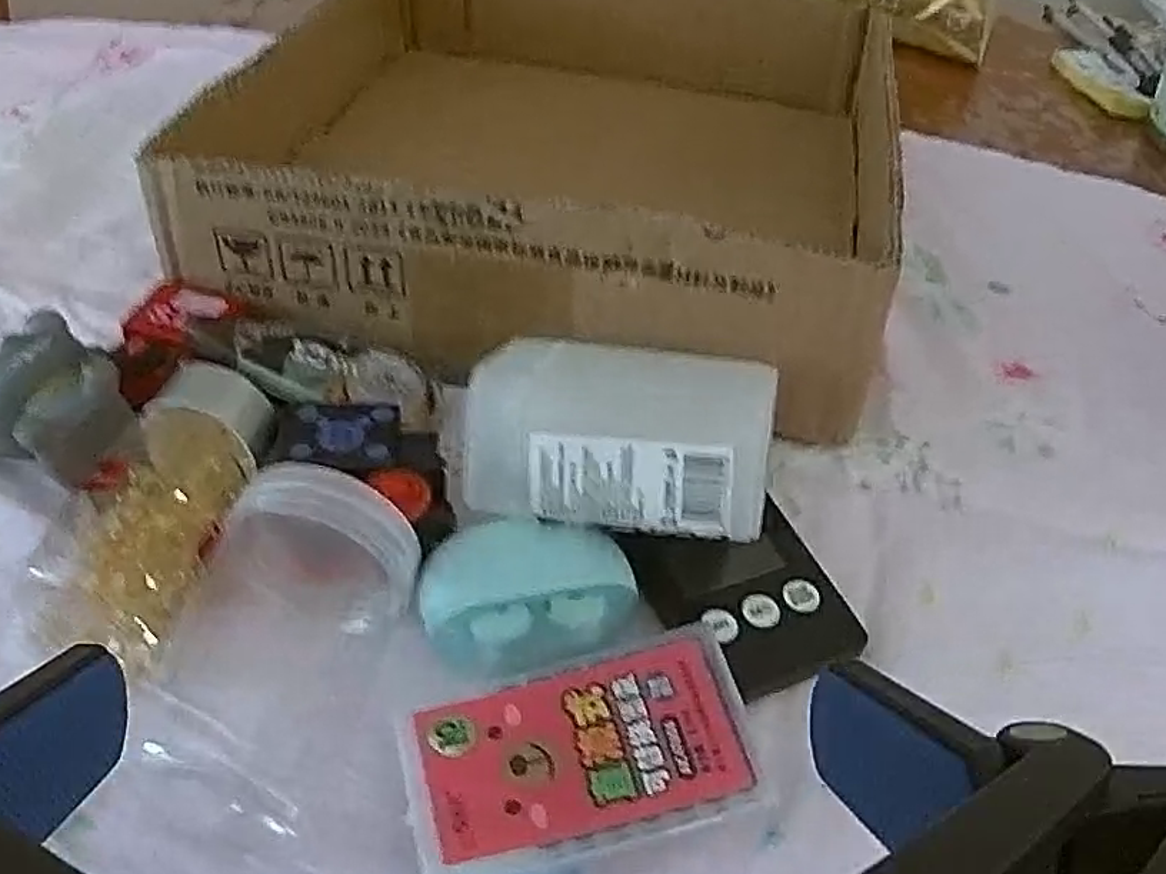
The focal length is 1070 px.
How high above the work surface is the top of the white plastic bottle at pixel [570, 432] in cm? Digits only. 5.6
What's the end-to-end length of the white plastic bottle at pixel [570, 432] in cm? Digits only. 8.2
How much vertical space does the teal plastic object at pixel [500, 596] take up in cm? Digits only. 2.1
